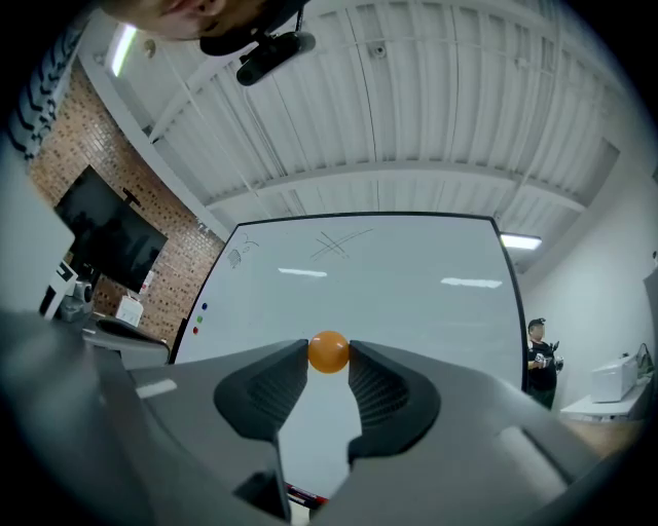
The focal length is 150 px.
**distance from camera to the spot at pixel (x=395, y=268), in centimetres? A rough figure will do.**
43

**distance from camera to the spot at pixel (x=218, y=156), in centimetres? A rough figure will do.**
151

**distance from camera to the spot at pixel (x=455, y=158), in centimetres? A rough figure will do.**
120

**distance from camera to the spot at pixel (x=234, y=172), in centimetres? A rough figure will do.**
170

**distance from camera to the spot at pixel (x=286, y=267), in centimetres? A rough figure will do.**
54

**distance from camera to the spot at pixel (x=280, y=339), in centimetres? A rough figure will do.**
40

